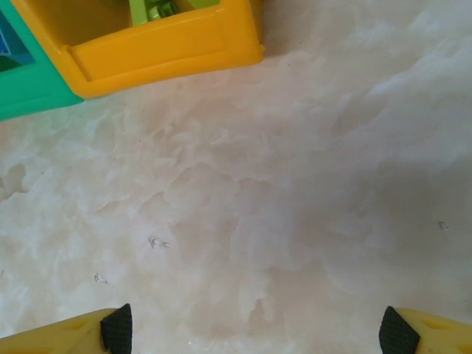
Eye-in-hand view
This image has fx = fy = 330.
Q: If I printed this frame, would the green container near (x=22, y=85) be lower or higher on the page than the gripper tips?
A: In the frame, the green container near (x=22, y=85) appears higher than the gripper tips.
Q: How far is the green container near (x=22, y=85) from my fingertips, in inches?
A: Looks like 8.6 inches.
